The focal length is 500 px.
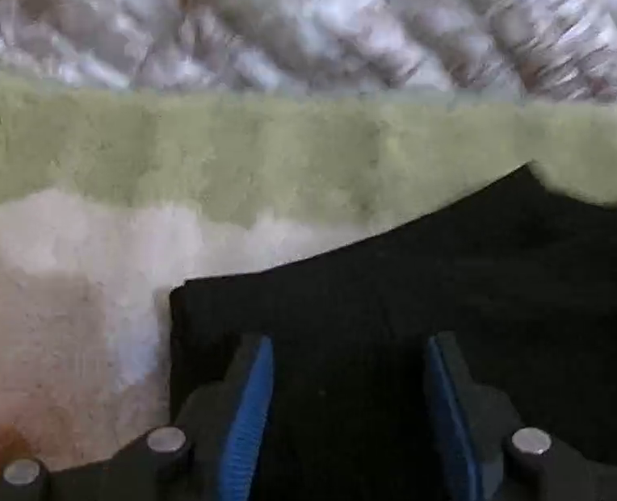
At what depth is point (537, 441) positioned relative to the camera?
73 millimetres

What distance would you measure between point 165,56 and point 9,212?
101mm

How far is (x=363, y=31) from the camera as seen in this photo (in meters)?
0.189

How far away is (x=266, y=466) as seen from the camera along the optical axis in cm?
10.8

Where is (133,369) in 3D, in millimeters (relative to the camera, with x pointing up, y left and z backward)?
(-32, 46, -122)

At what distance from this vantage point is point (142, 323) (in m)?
0.130

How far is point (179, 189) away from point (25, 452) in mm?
94

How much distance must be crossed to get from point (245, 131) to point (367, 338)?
0.092m

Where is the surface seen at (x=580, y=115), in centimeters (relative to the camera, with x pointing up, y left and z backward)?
(5.8, -11.8, -18.7)

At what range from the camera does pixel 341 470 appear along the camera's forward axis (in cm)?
10.7

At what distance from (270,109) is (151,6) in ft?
0.224

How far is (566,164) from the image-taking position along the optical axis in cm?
17.2

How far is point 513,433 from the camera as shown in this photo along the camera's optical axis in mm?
77

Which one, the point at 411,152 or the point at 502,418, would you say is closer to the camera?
the point at 502,418

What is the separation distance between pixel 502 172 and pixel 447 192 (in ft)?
0.084

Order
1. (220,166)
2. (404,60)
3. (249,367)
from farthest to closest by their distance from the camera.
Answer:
(404,60) → (220,166) → (249,367)

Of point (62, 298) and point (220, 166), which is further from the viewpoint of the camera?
point (220, 166)

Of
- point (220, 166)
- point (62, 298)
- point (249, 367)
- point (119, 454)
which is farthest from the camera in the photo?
point (220, 166)

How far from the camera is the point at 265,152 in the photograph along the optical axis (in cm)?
17.1

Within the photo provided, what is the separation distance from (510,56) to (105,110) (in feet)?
0.577

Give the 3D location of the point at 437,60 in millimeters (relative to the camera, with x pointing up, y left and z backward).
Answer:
(84, -57, -203)

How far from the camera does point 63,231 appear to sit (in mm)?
140

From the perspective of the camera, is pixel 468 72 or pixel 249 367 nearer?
pixel 249 367
